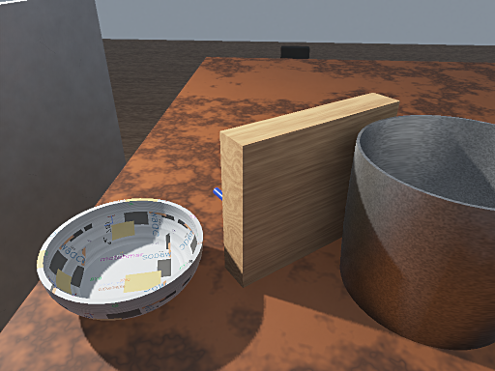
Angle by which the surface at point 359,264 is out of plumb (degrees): 3°
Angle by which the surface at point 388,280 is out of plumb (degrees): 3°
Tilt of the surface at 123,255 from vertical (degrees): 90°
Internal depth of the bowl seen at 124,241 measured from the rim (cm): 3.5 cm
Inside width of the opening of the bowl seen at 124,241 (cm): 11.3 cm
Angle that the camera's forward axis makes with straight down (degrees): 59°
